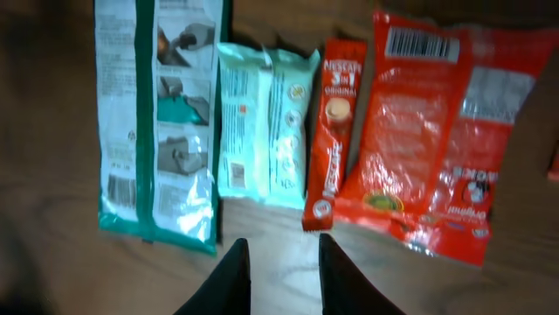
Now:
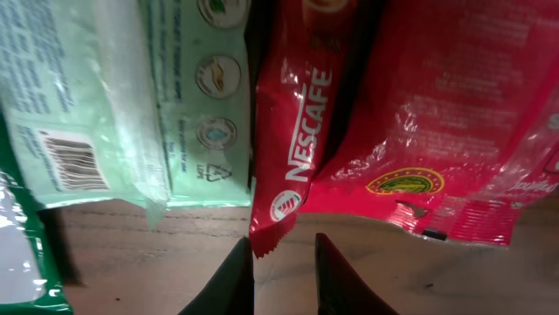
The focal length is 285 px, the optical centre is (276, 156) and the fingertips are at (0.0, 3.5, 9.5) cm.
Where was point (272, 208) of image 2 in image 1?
[314, 208]
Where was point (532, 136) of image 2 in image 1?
[441, 176]
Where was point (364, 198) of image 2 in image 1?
[365, 211]
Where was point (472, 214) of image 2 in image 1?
[438, 233]
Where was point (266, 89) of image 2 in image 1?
[315, 151]
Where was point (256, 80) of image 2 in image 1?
[310, 147]
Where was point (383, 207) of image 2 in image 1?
[380, 221]
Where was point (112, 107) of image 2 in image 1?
[254, 151]
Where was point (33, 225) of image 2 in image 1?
[214, 203]
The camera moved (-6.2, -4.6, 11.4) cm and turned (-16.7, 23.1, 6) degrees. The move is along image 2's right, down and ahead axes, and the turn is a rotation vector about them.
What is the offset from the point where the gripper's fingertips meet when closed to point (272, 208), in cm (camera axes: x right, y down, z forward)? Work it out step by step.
Match in image 1: (314, 208)
Lens distortion: small
Corrected for the turn = (314, 208) rotated by (16.7, -23.1, -6) degrees = (197, 125)
Parallax in y = 125 - 208 = -83 px
Pixels from centre = 125 - 156 = -31 px
Depth = (focal length · move down - pixels from centre · move ahead) / parallax = (285 · (-4.6) - (-31) · 11.4) / (-83) = (-1311 - (-353.4)) / (-83) = -957.6 / (-83) = 11.5 cm
Right of the camera = (x - centre x) · depth / focal length = (272 - 276) · 11.5 / 285 = -0.2 cm
Down from the camera = (y - centre y) · depth / focal length = (208 - 156) · 11.5 / 285 = 2.1 cm
Offset = (right, down, depth) - fingertips = (-0.2, 2.1, 11.5) - (0.0, 3.5, 9.5) = (-0.2, -1.4, 2.0) cm
Would the fingertips close on that exact spot? no
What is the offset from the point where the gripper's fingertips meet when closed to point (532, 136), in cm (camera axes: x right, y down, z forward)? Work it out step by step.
Match in image 1: (441, 176)
Lens distortion: small
Corrected for the turn = (441, 176) rotated by (16.7, -23.1, -6) degrees = (310, 84)
Parallax in x = 310 - 532 = -222 px
Pixels from centre = 310 - 276 = 34 px
Depth = (focal length · move right - pixels from centre · move ahead) / parallax = (285 · (-6.2) - 34 · 11.4) / (-222) = (-1767 - 387.6) / (-222) = -2154.6 / (-222) = 9.7 cm
Right of the camera ≈ 8.9 cm
Down from the camera ≈ -0.7 cm
Offset = (right, down, depth) - fingertips = (8.9, -0.7, 9.7) - (0.0, 3.5, 9.5) = (8.9, -4.2, 0.2) cm
Would the fingertips close on that exact spot? no
